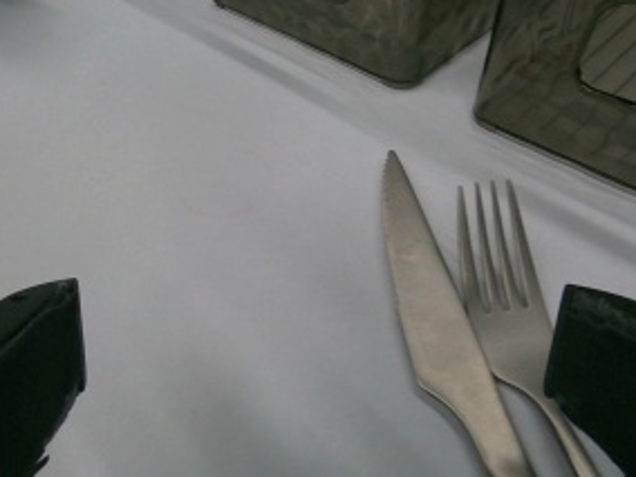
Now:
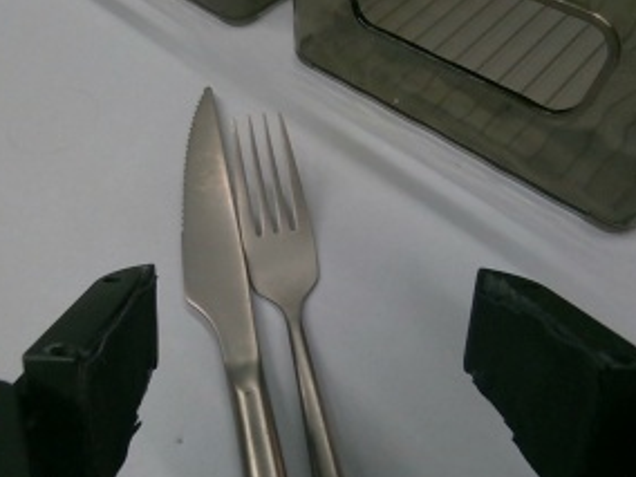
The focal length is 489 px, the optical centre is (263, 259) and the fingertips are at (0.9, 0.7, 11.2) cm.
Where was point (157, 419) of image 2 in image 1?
out of view
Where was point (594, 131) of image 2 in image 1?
out of view
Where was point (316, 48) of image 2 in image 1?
[497, 111]
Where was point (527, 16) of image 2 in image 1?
out of view
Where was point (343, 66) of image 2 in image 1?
[532, 128]
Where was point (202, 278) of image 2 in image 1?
[433, 360]
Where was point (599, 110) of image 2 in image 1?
out of view
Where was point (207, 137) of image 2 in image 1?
[403, 203]
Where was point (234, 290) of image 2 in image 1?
[473, 374]
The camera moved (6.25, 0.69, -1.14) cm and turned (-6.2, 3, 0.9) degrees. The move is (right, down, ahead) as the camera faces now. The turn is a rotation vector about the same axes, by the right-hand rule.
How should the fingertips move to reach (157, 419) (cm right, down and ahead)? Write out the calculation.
In image 1: out of view, so can't triangulate
Depth ~ 14.0 cm
Right of the camera = (x - centre x) * depth / focal length = (157 - 263) * 14.0 / 489 = -3.0 cm
Down from the camera = (y - centre y) * depth / focal length = (419 - 259) * 14.0 / 489 = 4.6 cm
Offset = (right, down, depth) - fingertips = (-3.0, 4.6, 14.0) - (0.9, 0.7, 11.2) = (-3.9, 3.9, 2.8) cm
Between the fingers? no
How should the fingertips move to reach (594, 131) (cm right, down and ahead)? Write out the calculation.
In image 1: out of view, so can't triangulate
Depth ~ 13.8 cm
Right of the camera ~ 9.5 cm
Down from the camera ~ -3.7 cm
Offset = (right, down, depth) - fingertips = (9.5, -3.7, 13.8) - (0.9, 0.7, 11.2) = (8.6, -4.4, 2.6) cm
Between the fingers? no
